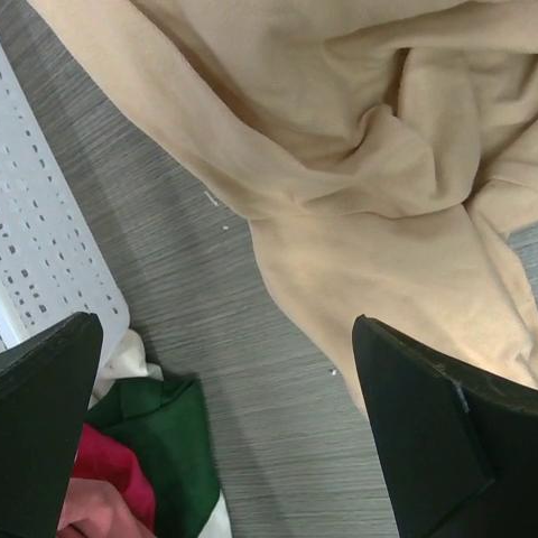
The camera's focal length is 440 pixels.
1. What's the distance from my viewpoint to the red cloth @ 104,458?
266 mm
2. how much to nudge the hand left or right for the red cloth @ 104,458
left: 77 mm
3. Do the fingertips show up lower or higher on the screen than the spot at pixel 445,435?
higher
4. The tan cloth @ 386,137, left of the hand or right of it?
right
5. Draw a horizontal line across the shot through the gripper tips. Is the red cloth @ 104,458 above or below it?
below
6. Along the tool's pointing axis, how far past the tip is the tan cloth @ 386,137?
49 mm
